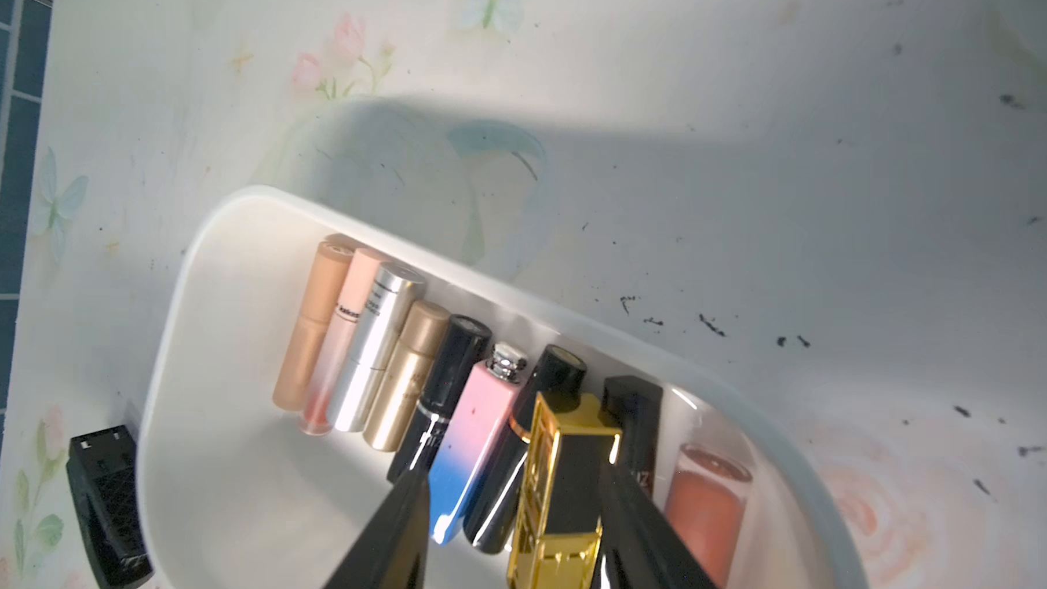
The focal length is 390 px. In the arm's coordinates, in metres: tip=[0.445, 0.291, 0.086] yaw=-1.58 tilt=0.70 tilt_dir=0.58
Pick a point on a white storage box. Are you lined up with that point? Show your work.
White storage box: pixel (262, 500)
Spot straight below the gripper: (549, 441)
Offset right in the picture ≈ -0.165 m
Offset up in the picture ≈ -0.057 m
Picture right, in the arm's axes = (cos(yaw), sin(yaw)) = (cos(-1.58), sin(-1.58)) = (-0.009, -1.000)
Picture up, in the arm's axes = (-sin(yaw), cos(yaw)) = (1.000, -0.009)
Move = offset right * picture right + offset up * picture up = -0.165 * (-0.009, -1.000) + (-0.057) * (1.000, -0.009) = (-0.056, 0.166) m
Target = tip + move = (0.445, 0.291) + (-0.056, 0.166) = (0.389, 0.457) m
Distance to move = sqrt((-0.056)^2 + 0.166^2) = 0.175 m
Lined up (within 0.02 m)? 0.175 >= 0.02, so no
